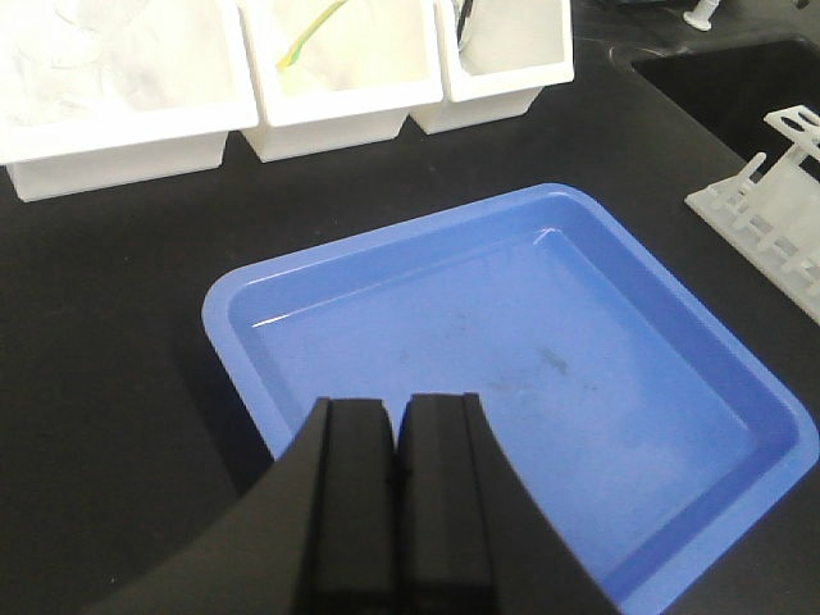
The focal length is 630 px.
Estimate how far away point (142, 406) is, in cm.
33.1
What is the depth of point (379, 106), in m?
0.47
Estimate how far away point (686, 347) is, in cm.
45.7
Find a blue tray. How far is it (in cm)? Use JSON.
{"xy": [642, 426], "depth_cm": 40.8}
